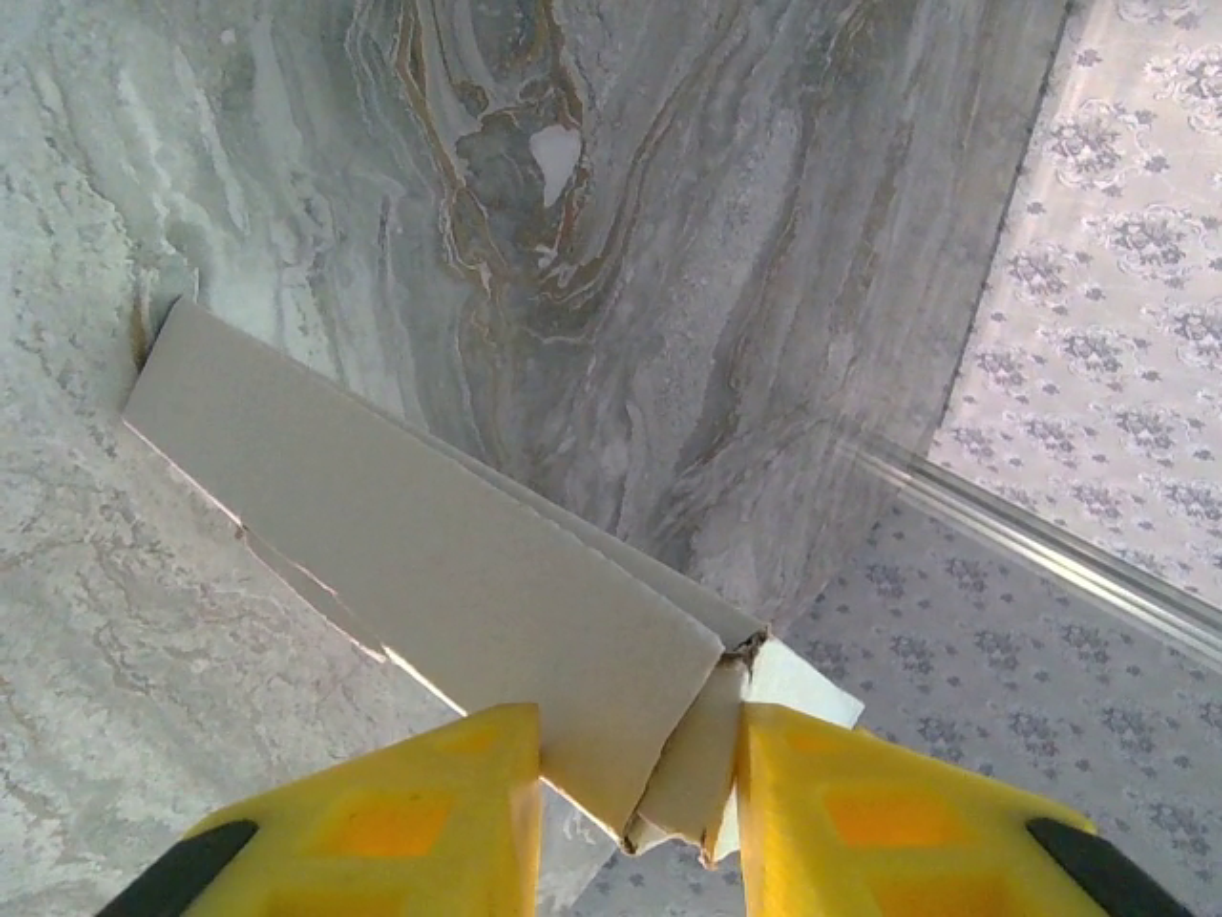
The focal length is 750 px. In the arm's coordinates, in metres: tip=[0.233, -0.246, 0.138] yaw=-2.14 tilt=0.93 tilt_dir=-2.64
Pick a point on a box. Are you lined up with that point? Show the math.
Box: at (440, 554)
Going straight down, the gripper lands at: (444, 584)
Error right in the picture ≈ 0.002 m
Error up in the picture ≈ 0.005 m
Picture right, in the arm's axes = (cos(yaw), sin(yaw)) = (cos(-2.14), sin(-2.14)) = (-0.539, -0.842)
Picture up, in the arm's axes = (-sin(yaw), cos(yaw)) = (0.842, -0.539)
Move = error right × picture right + error up × picture up = 0.002 × (-0.539, -0.842) + 0.005 × (0.842, -0.539) = (0.003, -0.004) m
New position = tip + move = (0.233, -0.246) + (0.003, -0.004) = (0.236, -0.250) m
Length of the move = √(0.003² + (-0.004)²) = 0.005 m
Lined up (within 0.02 m)? 0.005 < 0.02, so yes
